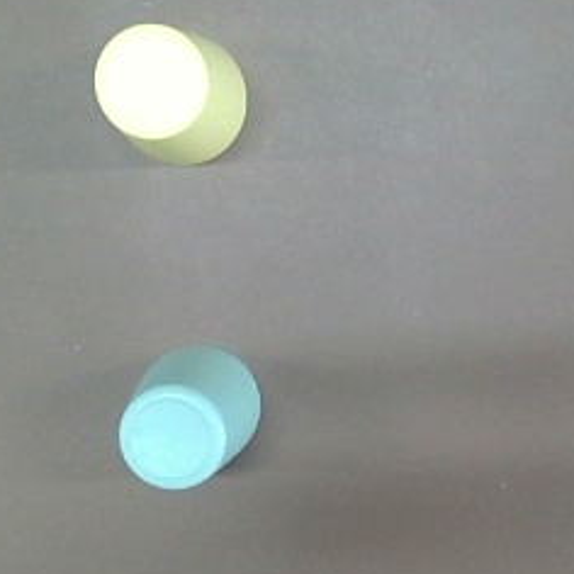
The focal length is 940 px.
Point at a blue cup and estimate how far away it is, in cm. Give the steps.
Position in the image: (193, 414)
Opposite edges: (138, 391), (244, 445)
Size in pixels = √((244 - 138)² + (445 - 391)²) = 119 px
Physical size ≈ 6.7 cm
Distance from the camera = focal length · physical size / size in pixels = 940 · 6.7 / 119 = 52.9 cm
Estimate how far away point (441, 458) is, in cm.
57.6
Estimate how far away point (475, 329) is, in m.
0.565
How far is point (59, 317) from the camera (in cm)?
56.8
